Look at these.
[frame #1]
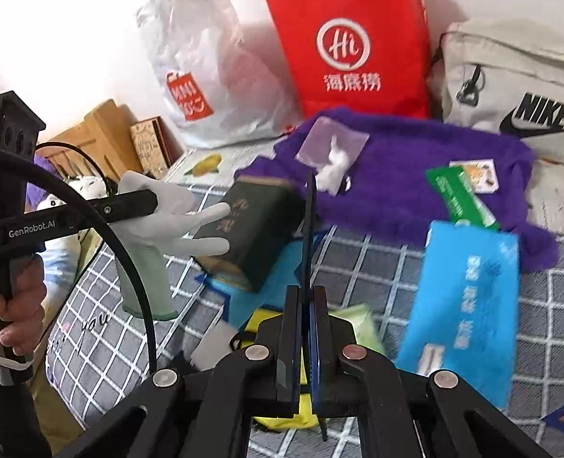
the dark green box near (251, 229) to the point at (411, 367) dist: 199 millimeters
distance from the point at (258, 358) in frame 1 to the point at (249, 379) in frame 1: 7 millimeters
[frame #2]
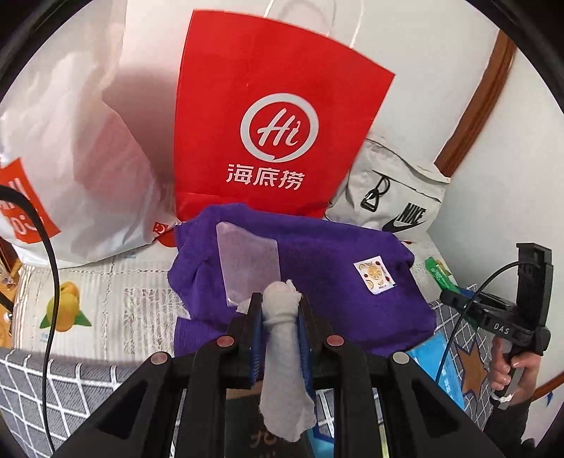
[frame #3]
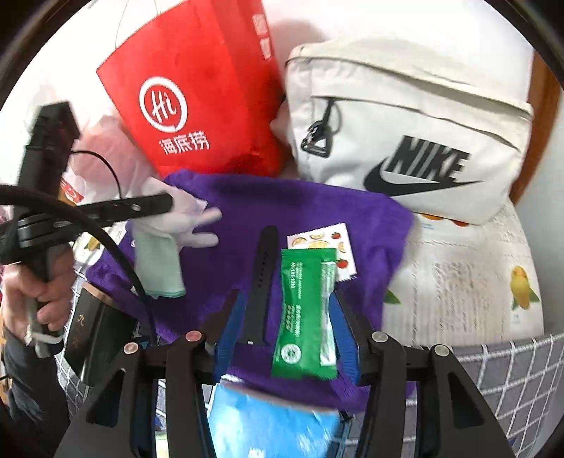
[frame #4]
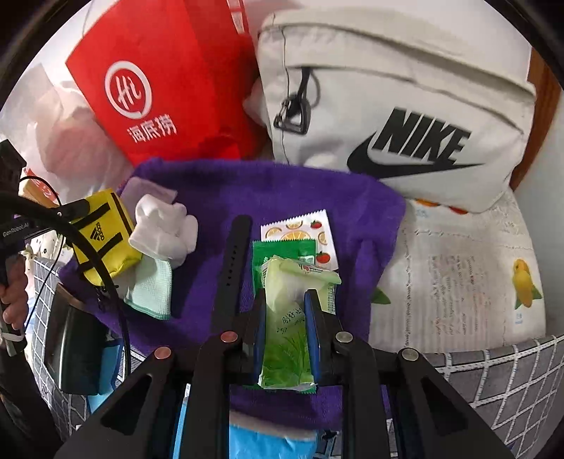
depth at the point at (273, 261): 124 millimeters
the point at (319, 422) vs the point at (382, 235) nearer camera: the point at (319, 422)
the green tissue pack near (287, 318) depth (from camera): 106 millimeters
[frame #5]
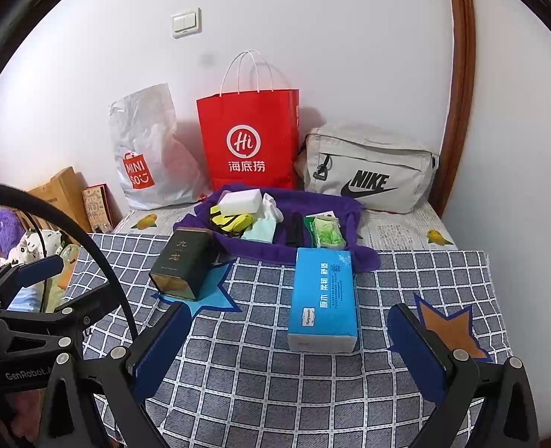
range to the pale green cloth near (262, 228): 470 millimeters
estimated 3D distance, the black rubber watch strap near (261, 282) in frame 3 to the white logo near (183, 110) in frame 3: 222 millimeters
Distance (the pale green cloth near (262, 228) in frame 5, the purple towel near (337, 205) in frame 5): 192 millimeters
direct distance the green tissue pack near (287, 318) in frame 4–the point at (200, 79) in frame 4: 212 millimeters
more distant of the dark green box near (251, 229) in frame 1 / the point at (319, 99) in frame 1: the point at (319, 99) in frame 1
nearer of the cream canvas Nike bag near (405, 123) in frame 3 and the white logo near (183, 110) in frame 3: the cream canvas Nike bag
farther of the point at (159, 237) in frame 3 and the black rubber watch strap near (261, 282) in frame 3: the black rubber watch strap near (261, 282) in frame 3
